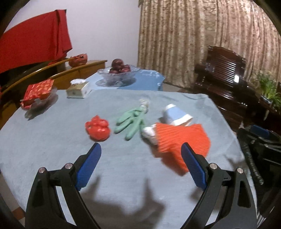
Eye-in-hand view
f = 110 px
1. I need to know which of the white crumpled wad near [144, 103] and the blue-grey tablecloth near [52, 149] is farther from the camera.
white crumpled wad
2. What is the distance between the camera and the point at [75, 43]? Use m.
1.10
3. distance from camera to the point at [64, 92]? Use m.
0.55
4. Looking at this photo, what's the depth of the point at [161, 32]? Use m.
1.74
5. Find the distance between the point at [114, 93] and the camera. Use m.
0.49
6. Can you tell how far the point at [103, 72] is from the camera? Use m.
0.58
